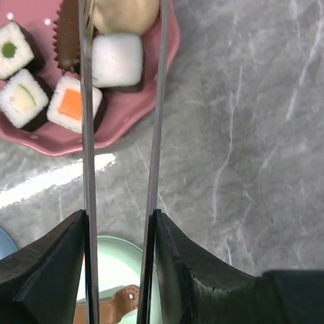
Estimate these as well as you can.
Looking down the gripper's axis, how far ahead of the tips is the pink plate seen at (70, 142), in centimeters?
I'd say 12.0 cm.
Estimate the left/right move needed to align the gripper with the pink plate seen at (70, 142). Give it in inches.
Maybe 1.9 in left.
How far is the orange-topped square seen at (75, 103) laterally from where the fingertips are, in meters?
0.041 m left, approximately.
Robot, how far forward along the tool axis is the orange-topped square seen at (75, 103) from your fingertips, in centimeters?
About 12.7 cm.
